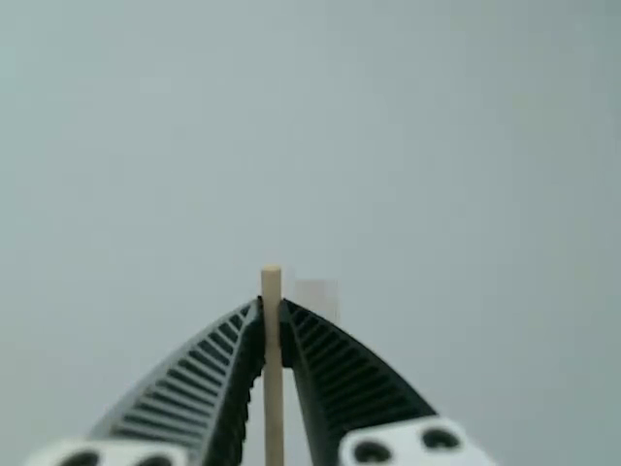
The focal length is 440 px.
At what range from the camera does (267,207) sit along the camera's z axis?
1.501 feet

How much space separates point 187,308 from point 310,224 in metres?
0.150

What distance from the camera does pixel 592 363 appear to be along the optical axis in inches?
19.72

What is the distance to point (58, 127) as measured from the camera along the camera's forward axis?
1.379 ft

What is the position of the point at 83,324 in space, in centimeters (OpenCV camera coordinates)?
(-20.6, 7.9, 40.1)

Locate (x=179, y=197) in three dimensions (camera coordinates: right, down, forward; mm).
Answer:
(-130, -40, 438)

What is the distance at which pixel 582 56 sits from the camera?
1.758 feet

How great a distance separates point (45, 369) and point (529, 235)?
20.30 inches

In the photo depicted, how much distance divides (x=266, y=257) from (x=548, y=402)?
350 mm

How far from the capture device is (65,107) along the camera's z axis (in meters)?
0.425

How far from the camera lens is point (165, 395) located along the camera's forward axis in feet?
0.277

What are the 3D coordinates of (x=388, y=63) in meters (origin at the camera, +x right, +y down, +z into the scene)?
(0.090, -0.200, 0.504)

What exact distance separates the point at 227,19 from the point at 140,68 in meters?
0.107

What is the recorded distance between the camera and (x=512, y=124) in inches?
20.44

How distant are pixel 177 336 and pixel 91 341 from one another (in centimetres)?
7.4

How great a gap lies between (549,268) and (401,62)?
293mm

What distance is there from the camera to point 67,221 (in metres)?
0.410

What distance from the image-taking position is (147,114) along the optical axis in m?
0.443
